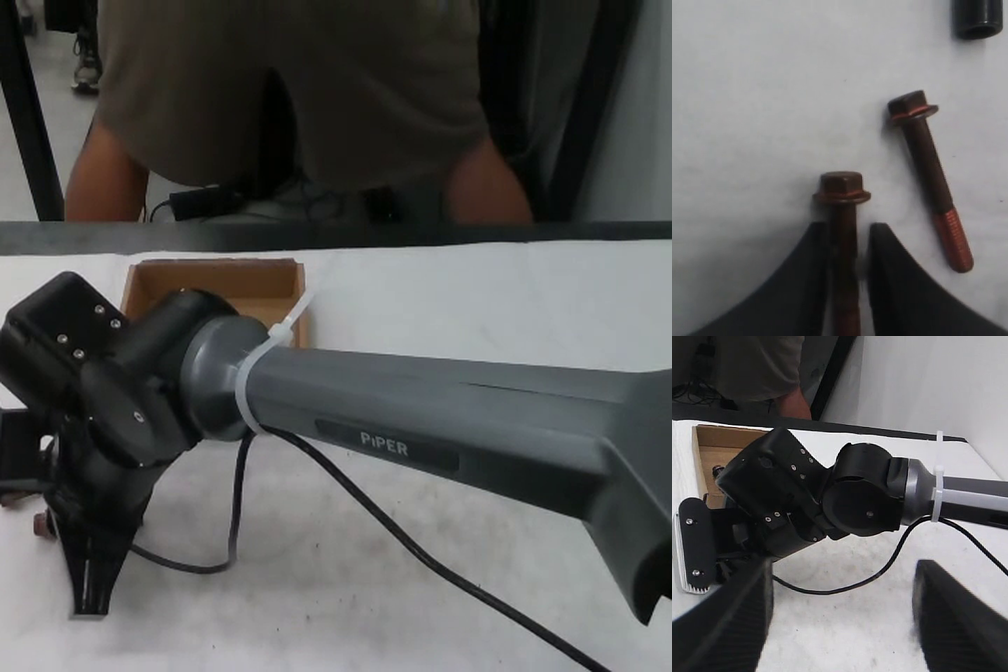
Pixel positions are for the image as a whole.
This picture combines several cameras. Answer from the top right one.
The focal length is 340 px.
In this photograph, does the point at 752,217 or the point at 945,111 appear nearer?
the point at 752,217

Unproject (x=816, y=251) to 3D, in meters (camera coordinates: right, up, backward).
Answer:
(-0.006, -0.023, -0.095)

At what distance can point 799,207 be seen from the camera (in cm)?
12.4

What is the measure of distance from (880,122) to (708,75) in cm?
6.3

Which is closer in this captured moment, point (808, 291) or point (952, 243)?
point (808, 291)

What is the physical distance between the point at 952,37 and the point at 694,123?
10.7 centimetres

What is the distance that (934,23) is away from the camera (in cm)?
14.0

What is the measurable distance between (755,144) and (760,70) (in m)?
0.026

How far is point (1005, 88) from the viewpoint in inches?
5.90

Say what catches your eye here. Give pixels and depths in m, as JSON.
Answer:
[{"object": "black sleeve", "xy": [976, 17], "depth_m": 0.131}]

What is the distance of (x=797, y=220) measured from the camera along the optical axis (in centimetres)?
12.3

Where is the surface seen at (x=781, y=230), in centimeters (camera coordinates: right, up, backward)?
(-2.0, -2.2, -12.2)

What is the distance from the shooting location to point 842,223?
11.6 cm

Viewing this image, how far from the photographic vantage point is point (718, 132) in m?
0.116

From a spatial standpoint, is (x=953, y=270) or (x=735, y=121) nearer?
(x=735, y=121)

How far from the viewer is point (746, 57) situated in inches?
4.67

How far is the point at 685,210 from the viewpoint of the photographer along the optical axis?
113 mm

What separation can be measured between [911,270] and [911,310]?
17 mm
